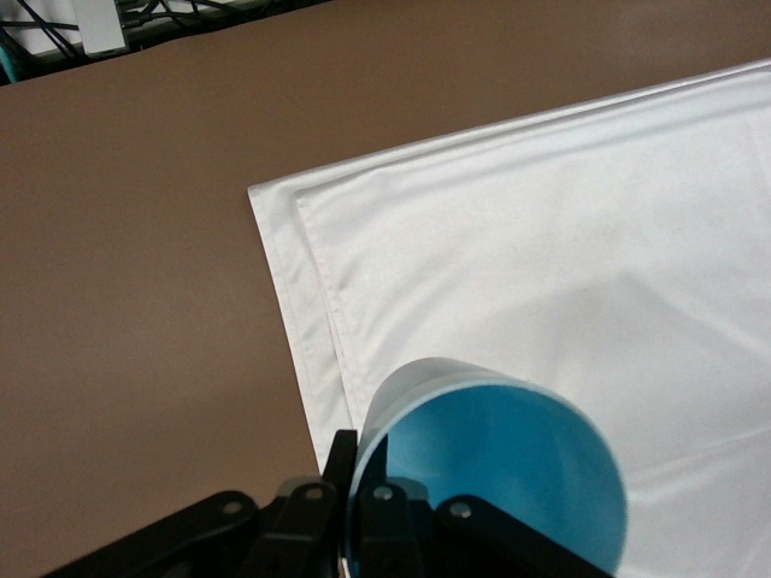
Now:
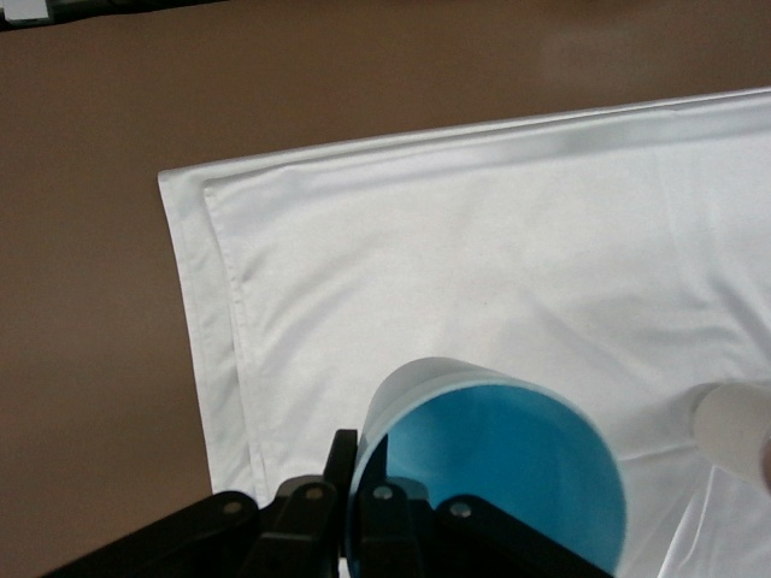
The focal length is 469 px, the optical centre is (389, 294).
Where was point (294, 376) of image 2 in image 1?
hidden
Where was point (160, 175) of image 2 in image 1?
[250, 190]
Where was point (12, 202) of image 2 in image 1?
[106, 232]
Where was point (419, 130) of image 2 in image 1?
[503, 120]
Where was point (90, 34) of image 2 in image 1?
[168, 57]
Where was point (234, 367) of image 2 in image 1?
[338, 377]
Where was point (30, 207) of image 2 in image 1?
[124, 235]
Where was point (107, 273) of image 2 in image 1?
[204, 294]
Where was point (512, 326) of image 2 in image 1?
[615, 311]
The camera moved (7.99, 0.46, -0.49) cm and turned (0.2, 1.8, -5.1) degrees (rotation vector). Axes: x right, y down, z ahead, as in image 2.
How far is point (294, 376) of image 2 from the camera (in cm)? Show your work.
In image 1: hidden, so can't triangulate
Depth ~ 44.8 cm
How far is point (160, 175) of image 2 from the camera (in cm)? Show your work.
In image 1: (250, 190)
Lens distortion: small
Without the rotation = (250, 190) rotated by (-0.2, -1.8, 5.1) degrees = (244, 178)
Disparity in x = 244 - 160 = 84 px
Pixels from centre = 244 - 389 = -145 px
Depth = (focal length * move right - pixels from centre * move ahead) / disparity = (469 * 7.99 - (-145) * (-0.49)) / 84 = (3747.31 - 71.05) / 84 = 3676.26 / 84 = 43.8 cm
